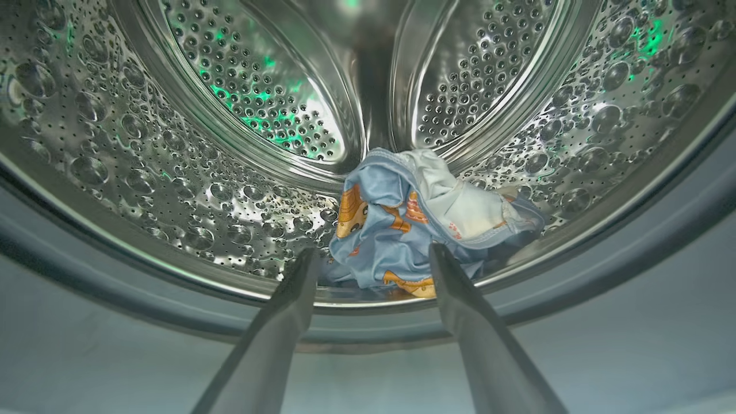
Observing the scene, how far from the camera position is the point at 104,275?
148 millimetres

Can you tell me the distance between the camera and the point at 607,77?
24.1cm

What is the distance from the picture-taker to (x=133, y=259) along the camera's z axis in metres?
0.158

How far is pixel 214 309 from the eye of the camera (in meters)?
0.165

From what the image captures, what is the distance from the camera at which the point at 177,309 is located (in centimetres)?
15.9

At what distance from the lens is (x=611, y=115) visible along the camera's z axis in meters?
0.237

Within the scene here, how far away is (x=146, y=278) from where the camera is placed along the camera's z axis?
0.158 metres

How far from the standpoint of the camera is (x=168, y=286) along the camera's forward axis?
0.162m
